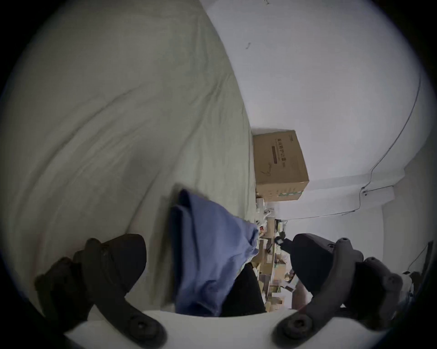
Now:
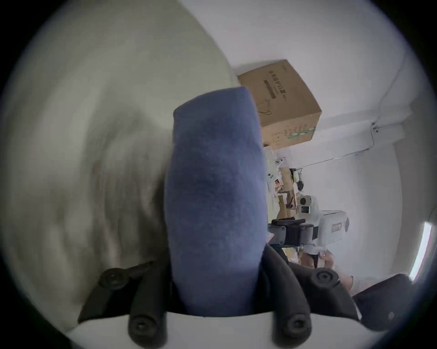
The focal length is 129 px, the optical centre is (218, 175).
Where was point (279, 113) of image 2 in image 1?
[276, 176]
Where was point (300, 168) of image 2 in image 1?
[285, 220]
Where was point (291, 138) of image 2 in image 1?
[281, 196]
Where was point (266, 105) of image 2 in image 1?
[267, 168]
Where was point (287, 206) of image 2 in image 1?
[266, 251]
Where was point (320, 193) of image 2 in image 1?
hidden
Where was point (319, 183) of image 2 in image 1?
hidden
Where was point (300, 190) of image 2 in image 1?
[281, 238]
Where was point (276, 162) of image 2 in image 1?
[265, 212]
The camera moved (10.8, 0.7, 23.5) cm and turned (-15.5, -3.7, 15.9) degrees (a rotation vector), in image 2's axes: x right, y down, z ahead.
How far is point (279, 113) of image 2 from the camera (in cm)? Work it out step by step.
Same point in image 1: (276, 176)
Lens distortion: too large to triangulate
Depth by eye ≈ 74.7 cm
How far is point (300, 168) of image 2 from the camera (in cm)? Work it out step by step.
Same point in image 1: (285, 220)
Lens distortion: too large to triangulate
Depth by eye ≈ 266.1 cm
